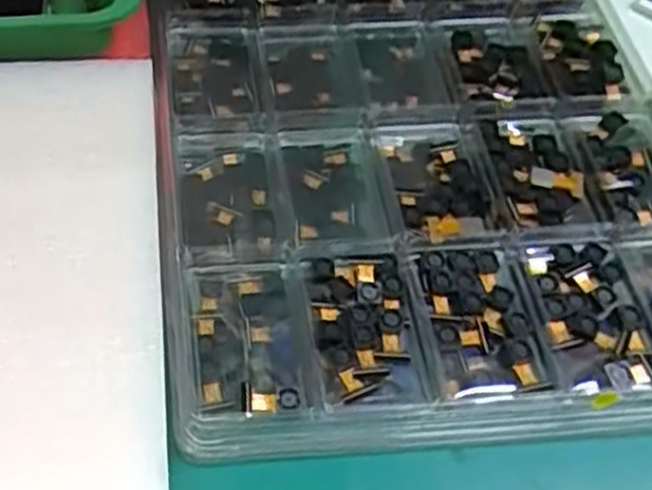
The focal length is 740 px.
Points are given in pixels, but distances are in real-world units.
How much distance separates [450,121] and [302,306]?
112 mm

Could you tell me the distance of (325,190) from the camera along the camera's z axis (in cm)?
30.2

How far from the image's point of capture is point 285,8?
35.3 cm

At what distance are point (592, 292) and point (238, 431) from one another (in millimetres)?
136

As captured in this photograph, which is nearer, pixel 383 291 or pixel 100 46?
pixel 383 291

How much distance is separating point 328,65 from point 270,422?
0.176m

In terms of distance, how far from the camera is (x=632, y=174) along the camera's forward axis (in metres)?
0.315

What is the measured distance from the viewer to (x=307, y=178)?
303mm

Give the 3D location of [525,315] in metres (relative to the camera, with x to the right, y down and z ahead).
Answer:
(0.068, 0.025, 0.269)

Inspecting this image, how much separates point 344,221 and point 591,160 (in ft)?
0.337

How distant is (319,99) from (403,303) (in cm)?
10.8

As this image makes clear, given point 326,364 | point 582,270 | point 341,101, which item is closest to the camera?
point 326,364

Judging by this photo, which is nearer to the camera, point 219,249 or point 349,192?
point 219,249

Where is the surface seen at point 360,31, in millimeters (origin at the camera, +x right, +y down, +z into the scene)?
(14, -97, 355)

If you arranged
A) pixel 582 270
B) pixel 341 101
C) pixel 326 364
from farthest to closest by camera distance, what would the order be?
pixel 341 101
pixel 582 270
pixel 326 364

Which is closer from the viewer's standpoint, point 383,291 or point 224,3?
point 383,291

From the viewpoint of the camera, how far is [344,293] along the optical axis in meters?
0.264

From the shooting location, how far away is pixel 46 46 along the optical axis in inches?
11.81

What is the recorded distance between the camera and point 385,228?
0.283 m

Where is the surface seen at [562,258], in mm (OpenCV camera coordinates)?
(85, 6, 286)

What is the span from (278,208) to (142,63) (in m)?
0.088

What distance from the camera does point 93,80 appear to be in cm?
30.7

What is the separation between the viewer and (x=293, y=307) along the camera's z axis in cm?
26.2
